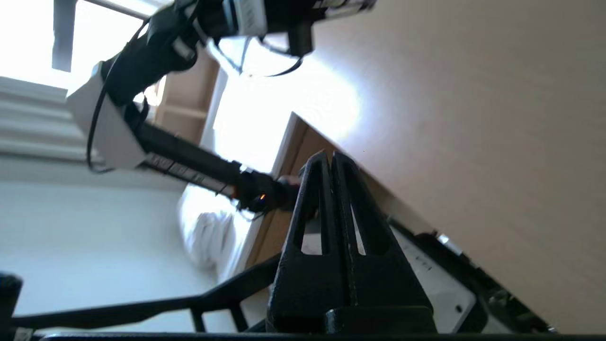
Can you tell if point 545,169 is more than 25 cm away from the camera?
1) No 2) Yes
2) Yes
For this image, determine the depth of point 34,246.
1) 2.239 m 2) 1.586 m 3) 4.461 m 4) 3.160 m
2) 1.586 m
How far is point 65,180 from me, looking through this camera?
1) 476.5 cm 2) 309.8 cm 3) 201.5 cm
3) 201.5 cm
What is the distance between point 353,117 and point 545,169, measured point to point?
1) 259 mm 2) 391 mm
2) 391 mm
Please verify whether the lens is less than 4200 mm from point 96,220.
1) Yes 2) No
1) Yes
